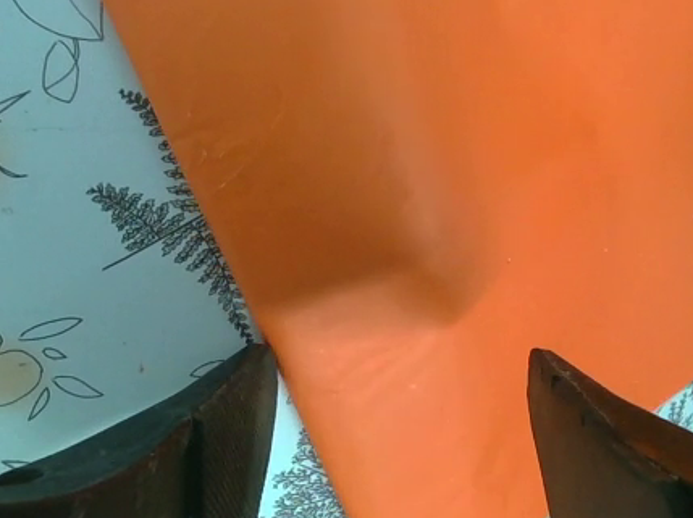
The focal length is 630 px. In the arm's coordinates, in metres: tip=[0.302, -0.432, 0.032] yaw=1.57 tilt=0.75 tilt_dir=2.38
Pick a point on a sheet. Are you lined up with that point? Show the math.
Sheet: at (498, 133)
Going straight down, the gripper lands at: (369, 335)
Gap right in the image ~ 0.037 m
Gap up in the image ~ 0.048 m
Image right, in the arm's axes = (cos(yaw), sin(yaw)) = (cos(1.57), sin(1.57)) = (0.001, 1.000)
Image up, in the arm's axes = (-sin(yaw), cos(yaw)) = (-1.000, 0.001)
Move = gap right * image right + gap up * image up = 0.037 * (0.001, 1.000) + 0.048 * (-1.000, 0.001) = (-0.048, 0.037) m
Goal = tip + move = (0.302, -0.432) + (-0.048, 0.037) = (0.254, -0.395) m
Length of the move = sqrt((-0.048)**2 + 0.037**2) = 0.061 m
Lined up (within 0.02 m)? 0.061 >= 0.02, so no
